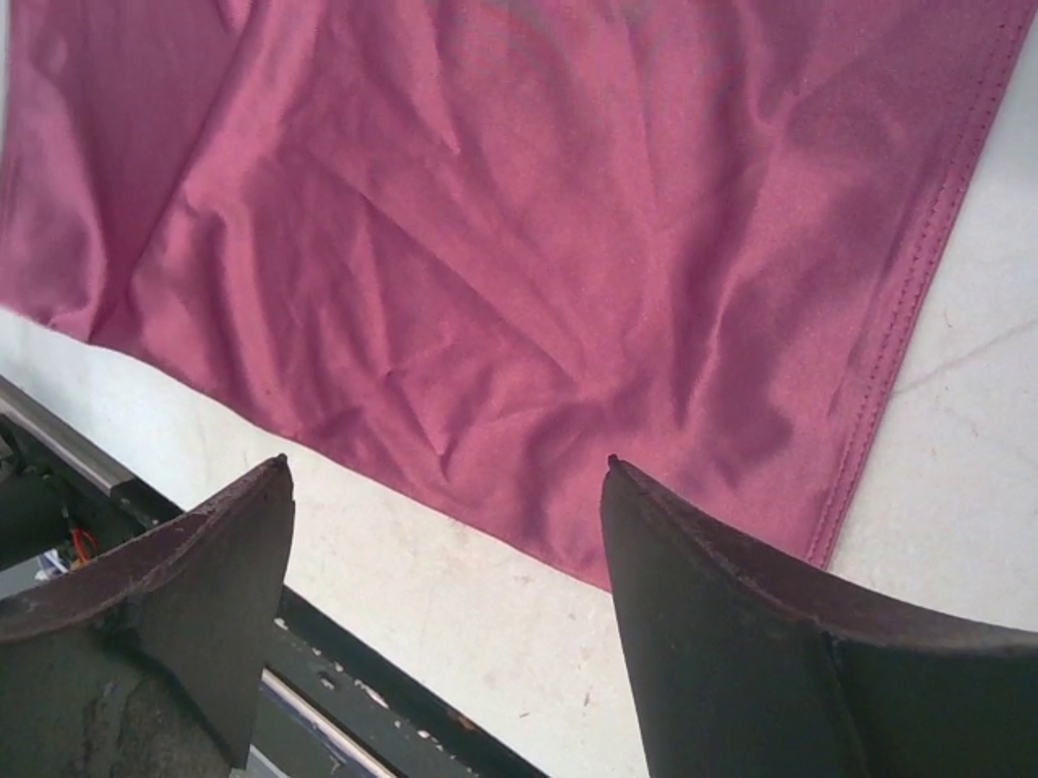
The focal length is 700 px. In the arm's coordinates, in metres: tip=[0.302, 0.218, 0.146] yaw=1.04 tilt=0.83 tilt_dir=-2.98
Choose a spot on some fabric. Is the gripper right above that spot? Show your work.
Fabric: pixel (516, 239)
Going straight down, the gripper lands at: (656, 352)
Offset right in the image ≈ -0.058 m
Offset up in the image ≈ 0.038 m
Image right, in the arm's axes = (cos(yaw), sin(yaw)) = (cos(1.04), sin(1.04)) = (0.506, 0.862)
Image up, in the arm's axes = (-sin(yaw), cos(yaw)) = (-0.862, 0.506)
Move = offset right · image right + offset up · image up = -0.058 · (0.506, 0.862) + 0.038 · (-0.862, 0.506) = (-0.062, -0.031) m
Target = tip + move = (0.302, 0.218) + (-0.062, -0.031) = (0.240, 0.187) m
Length of the move = √((-0.062)² + (-0.031)²) = 0.069 m
Lined up (within 0.02 m)? 0.069 ≥ 0.02, so no
